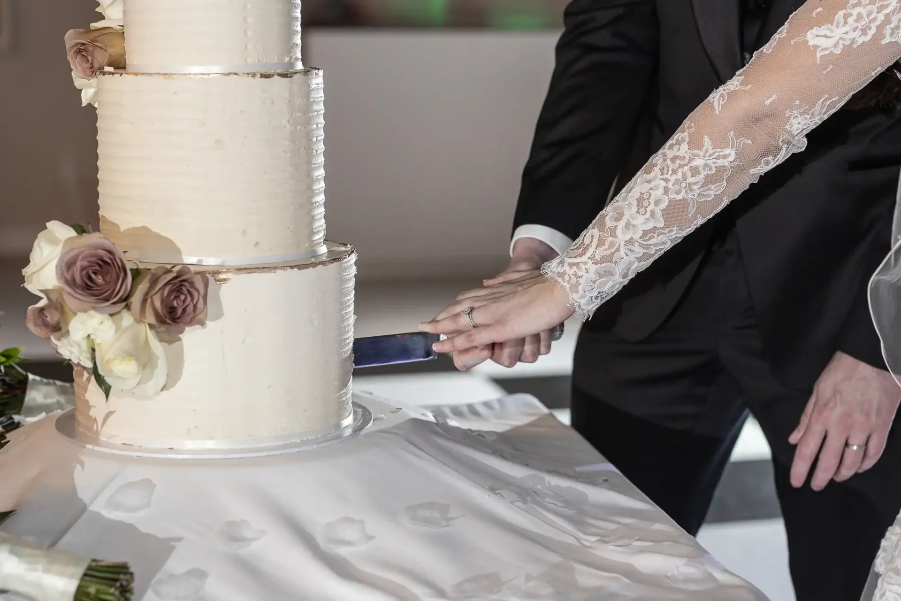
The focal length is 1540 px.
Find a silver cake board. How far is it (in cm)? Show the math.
Position in the image: (218, 452)
Edge pixels: (69, 442), (370, 425)
Size in the image = √((370 - 69)² + (442 - 425)²) = 301 px
Actual size ≈ 27.9 cm
Distance from the camera = focal length × actual size / size in the image = 1540 × 27.9 / 301 = 142.7 cm
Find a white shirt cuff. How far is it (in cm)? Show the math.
Position in the image: (542, 236)
Edge pixels: (514, 232), (571, 242)
Size in the image = √((571 - 514)² + (242 - 232)²) = 58 px
Actual size ≈ 7.0 cm
Distance from the camera = focal length × actual size / size in the image = 1540 × 7.0 / 58 = 185.9 cm
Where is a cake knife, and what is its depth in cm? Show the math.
Position in the image: (404, 349)
Edge pixels: (353, 354), (562, 331)
Size in the image = √((562 - 353)² + (354 - 331)²) = 210 px
Actual size ≈ 21.7 cm
Distance from the camera = focal length × actual size / size in the image = 1540 × 21.7 / 210 = 159.1 cm
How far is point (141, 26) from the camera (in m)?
1.407
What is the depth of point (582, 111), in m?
1.863
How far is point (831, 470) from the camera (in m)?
1.685
